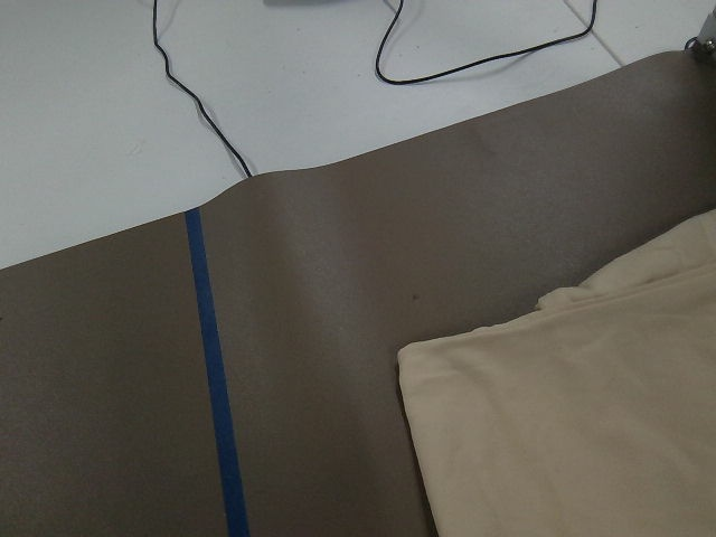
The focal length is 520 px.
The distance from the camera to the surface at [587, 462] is 9.6 in.
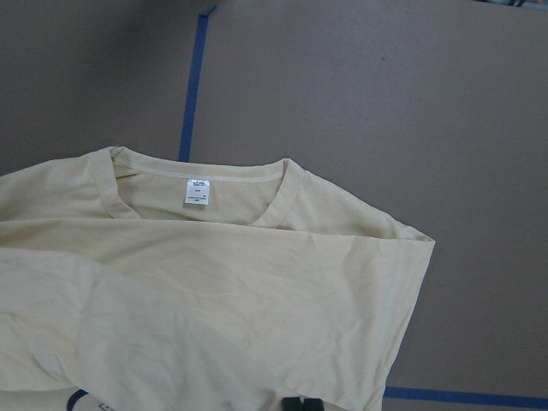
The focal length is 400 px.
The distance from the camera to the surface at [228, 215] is 14.8 in.
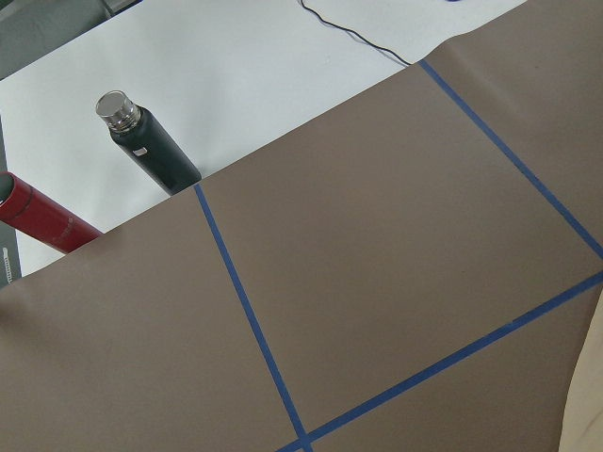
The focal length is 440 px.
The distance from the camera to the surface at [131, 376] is 22.6 in.
